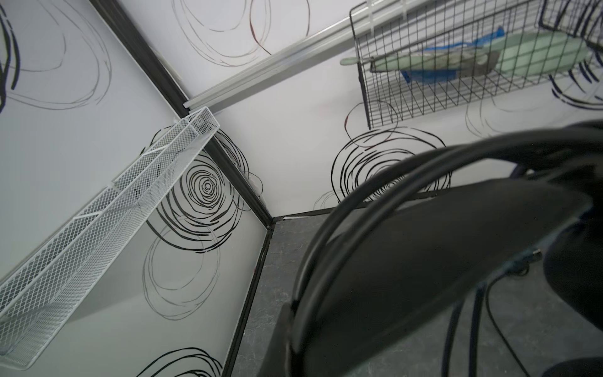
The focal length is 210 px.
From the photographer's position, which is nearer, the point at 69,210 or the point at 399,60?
the point at 399,60

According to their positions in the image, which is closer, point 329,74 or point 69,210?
point 69,210

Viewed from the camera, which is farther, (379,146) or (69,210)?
(379,146)

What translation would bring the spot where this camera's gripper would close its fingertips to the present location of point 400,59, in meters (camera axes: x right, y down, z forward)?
(0.121, -0.198, 0.155)

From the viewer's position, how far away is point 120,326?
36.1 cm

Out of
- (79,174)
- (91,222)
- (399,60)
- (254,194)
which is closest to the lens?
(399,60)

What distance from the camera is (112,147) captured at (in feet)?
1.289

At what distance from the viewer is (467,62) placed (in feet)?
0.792

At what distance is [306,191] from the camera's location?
0.693 m

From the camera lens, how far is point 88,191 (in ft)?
1.149

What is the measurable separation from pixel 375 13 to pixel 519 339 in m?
0.526

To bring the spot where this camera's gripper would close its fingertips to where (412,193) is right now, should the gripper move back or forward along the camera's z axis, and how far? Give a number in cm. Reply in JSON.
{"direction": "back", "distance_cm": 2.8}

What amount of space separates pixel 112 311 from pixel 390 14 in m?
0.650

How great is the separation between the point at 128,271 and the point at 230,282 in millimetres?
257

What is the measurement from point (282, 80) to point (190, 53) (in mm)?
215

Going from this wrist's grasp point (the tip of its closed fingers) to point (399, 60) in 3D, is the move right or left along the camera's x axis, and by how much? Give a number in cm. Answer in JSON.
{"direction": "right", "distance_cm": 12.1}

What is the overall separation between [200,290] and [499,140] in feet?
1.917

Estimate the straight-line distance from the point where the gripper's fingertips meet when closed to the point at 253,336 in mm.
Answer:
494

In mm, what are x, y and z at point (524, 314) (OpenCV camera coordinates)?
(362, 183, 336)

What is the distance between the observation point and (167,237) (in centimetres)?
46.0

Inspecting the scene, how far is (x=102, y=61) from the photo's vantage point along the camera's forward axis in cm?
40.3

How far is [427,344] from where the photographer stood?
360 mm

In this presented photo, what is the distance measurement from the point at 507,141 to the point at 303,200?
65.5 cm

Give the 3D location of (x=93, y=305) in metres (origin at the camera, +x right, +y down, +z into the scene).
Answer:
(-0.330, 0.170, 0.335)

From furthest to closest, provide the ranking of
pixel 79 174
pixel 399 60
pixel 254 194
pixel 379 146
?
pixel 254 194 > pixel 379 146 > pixel 79 174 > pixel 399 60

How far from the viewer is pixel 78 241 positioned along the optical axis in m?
0.296

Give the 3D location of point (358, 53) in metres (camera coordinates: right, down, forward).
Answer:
(0.105, -0.227, 0.371)
